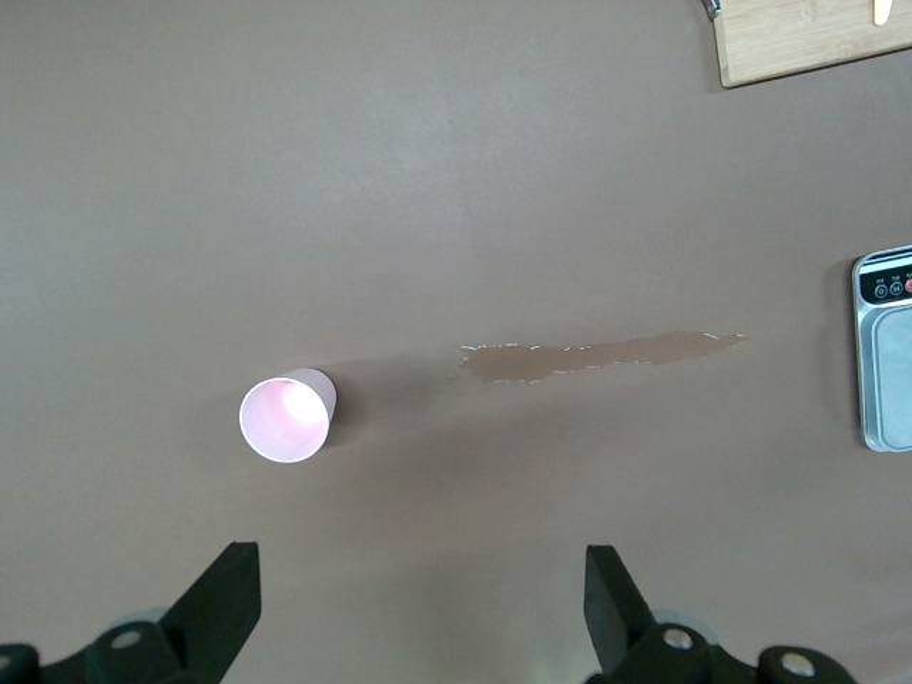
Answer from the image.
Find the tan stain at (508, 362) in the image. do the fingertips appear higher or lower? The fingertips are lower in the image.
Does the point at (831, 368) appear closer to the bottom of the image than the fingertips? No.
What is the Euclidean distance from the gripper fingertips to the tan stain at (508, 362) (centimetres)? Distance from the claw tips to the tan stain at (508, 362) is estimated at 39.1 cm.
